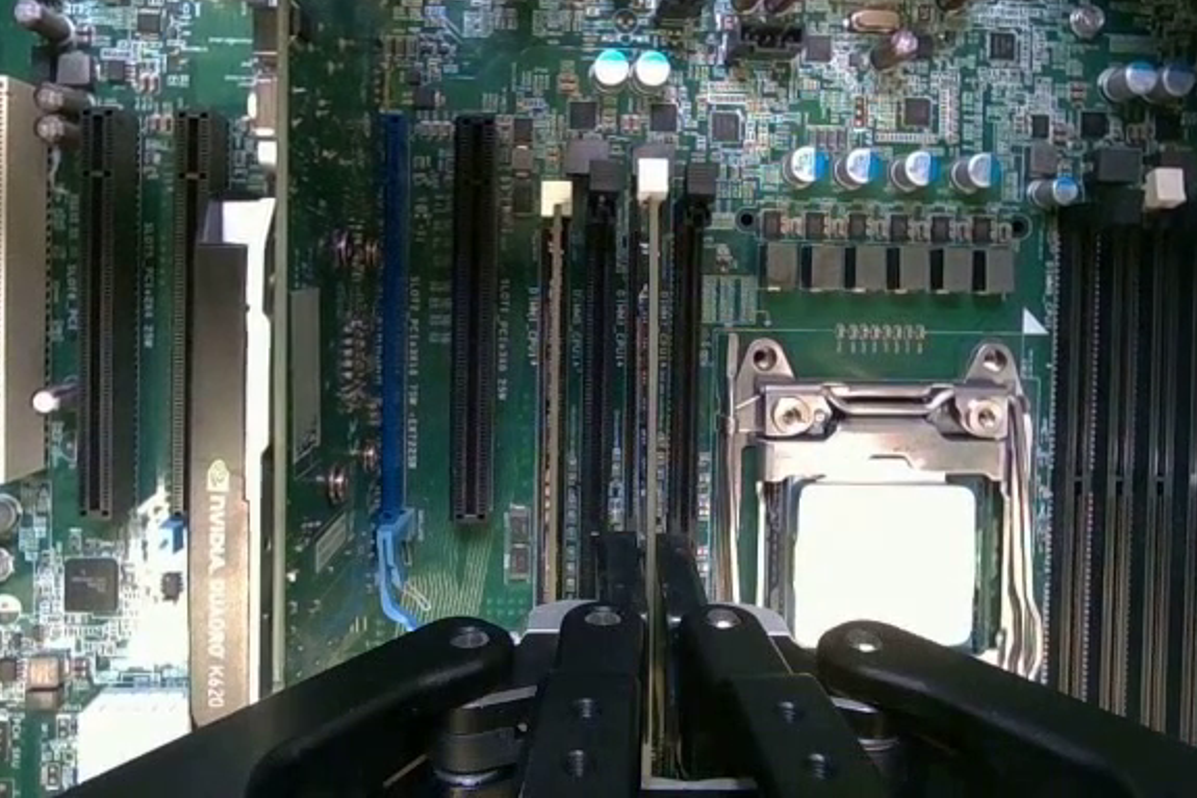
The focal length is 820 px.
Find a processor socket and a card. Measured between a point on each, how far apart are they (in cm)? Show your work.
Processor socket: pixel (885, 496), depth ≈ 18.8 cm
Card: pixel (225, 486), depth ≈ 11.9 cm
Gap across the image ≈ 12.3 cm
Depth gap = 18.8 - 11.9 = 6.9 cm
Distance = sqrt(gap across the image^2 + depth gap^2) = sqrt(12.3^2 + 6.9^2) = 14.1 cm
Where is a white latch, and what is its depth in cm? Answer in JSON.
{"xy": [652, 178], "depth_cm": 17.2}
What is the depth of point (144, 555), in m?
0.187
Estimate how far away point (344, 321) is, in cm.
14.8
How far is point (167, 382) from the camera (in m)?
0.185
